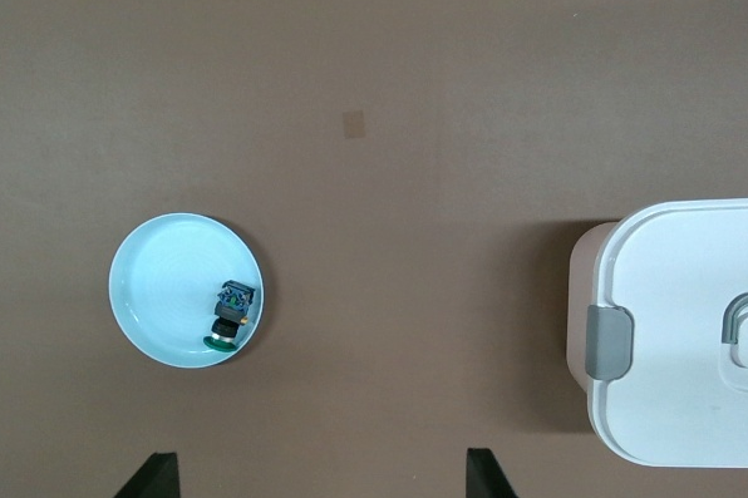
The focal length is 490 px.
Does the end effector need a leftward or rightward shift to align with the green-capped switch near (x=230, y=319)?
For alignment with the green-capped switch near (x=230, y=319), the direction of travel is left.
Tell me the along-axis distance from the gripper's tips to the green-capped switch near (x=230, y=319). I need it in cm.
The forward distance from the fingertips along the gripper's pointing direction to the green-capped switch near (x=230, y=319) is 39.3 centimetres.
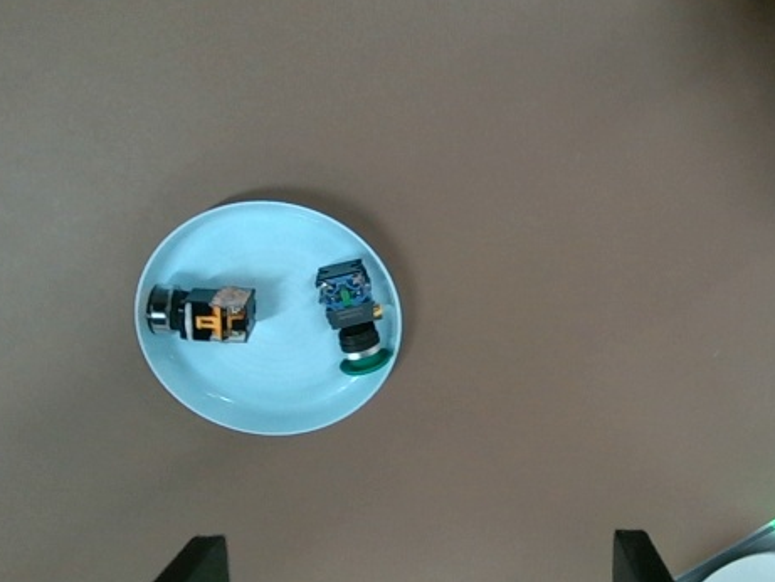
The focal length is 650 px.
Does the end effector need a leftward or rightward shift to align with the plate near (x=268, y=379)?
For alignment with the plate near (x=268, y=379), the direction of travel is left.
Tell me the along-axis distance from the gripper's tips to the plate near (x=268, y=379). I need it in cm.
The forward distance from the fingertips along the gripper's pointing direction to the plate near (x=268, y=379) is 33.8 centimetres.
